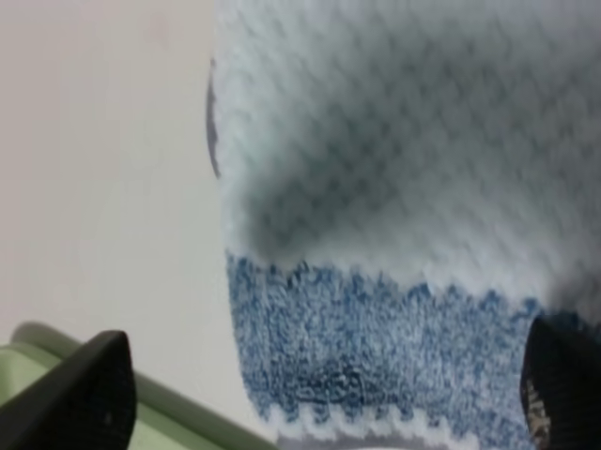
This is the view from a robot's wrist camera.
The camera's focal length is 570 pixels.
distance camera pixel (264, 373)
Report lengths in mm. ~155 millimeters.
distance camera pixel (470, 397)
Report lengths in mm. ~137 millimeters.
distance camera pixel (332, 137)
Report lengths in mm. ~127 millimeters.
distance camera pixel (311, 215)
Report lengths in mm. ~137 millimeters.
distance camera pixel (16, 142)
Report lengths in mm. ~246 millimeters.
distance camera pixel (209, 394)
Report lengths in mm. ~237 millimeters.
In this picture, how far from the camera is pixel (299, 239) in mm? ~140 millimeters.
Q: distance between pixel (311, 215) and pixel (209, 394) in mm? ~130 millimeters.
